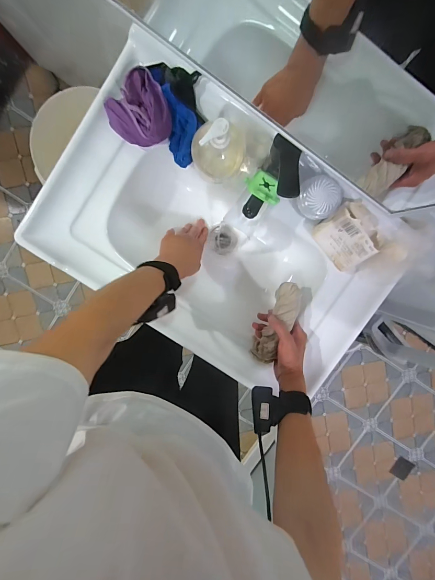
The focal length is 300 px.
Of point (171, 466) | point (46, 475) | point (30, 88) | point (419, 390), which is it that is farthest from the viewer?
point (419, 390)

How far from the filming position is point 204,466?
33.1 cm

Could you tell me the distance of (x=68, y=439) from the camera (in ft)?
0.691

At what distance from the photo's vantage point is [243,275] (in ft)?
2.106

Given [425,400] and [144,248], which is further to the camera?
[425,400]

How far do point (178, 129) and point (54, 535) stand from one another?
1.694 feet

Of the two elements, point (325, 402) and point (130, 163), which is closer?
point (130, 163)

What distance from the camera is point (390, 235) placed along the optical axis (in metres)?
0.529

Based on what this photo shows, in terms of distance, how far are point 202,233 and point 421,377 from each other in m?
1.392

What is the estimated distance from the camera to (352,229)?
0.497m

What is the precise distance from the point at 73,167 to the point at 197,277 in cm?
29.5

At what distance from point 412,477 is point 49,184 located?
1.935 metres

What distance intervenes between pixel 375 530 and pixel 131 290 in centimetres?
189.4

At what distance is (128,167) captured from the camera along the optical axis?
53.0cm

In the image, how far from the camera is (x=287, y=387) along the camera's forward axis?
49.5cm

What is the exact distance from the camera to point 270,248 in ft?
2.069

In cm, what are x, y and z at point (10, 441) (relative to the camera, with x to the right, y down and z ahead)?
(-12.3, 9.0, 17.8)

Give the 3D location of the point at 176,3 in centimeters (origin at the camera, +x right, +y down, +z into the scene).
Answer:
(-6.4, -45.5, 47.7)

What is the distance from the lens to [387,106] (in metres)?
0.527

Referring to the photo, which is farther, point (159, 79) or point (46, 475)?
point (159, 79)

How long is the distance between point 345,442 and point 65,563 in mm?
1577

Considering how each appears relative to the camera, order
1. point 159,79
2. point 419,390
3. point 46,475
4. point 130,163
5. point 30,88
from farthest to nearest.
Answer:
point 419,390 → point 30,88 → point 130,163 → point 159,79 → point 46,475

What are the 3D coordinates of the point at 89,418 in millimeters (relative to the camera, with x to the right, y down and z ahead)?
(-170, 171, 398)
